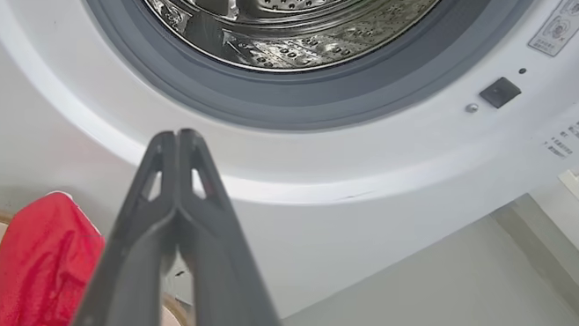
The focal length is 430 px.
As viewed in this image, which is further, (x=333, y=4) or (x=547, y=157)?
(x=333, y=4)

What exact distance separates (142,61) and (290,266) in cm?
29.8

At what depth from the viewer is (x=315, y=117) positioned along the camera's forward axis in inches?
15.85

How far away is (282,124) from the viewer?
407 mm

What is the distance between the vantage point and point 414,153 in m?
0.433

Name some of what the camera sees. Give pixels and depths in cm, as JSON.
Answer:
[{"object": "clothes", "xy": [22, 305], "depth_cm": 37.8}]

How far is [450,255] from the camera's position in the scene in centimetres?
126.2

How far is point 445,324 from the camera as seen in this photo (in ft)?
3.455

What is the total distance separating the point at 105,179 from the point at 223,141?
13.4 centimetres

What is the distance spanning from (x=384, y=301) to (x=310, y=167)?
0.602m

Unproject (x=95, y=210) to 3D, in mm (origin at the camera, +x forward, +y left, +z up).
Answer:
(467, 219, -56)

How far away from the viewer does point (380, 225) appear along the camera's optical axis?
47.5cm

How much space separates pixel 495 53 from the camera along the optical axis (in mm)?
367

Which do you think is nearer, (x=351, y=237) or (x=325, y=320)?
(x=351, y=237)

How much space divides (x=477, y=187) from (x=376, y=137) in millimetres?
99

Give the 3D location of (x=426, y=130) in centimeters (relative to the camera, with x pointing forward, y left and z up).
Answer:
(41.8, -11.7, 3.0)

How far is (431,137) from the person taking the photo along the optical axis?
0.421 metres

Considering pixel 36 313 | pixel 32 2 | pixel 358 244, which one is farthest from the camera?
pixel 358 244
